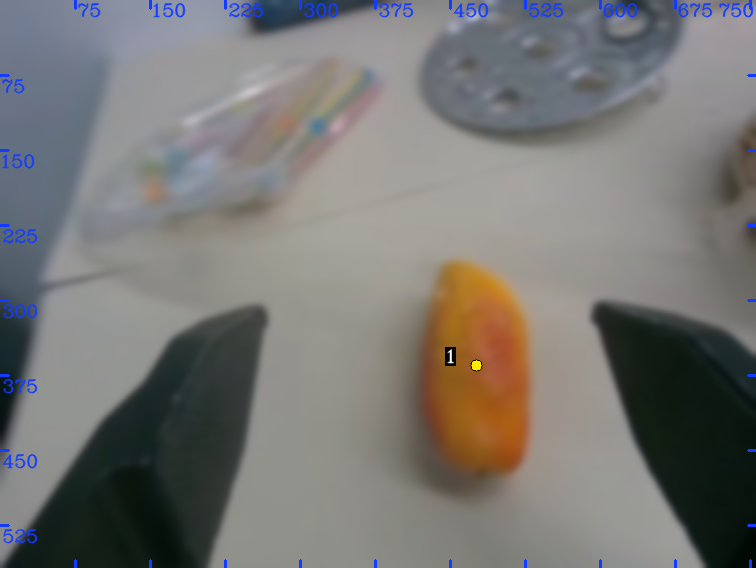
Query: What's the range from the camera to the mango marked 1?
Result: 228 mm
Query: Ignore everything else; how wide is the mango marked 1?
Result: 54 mm
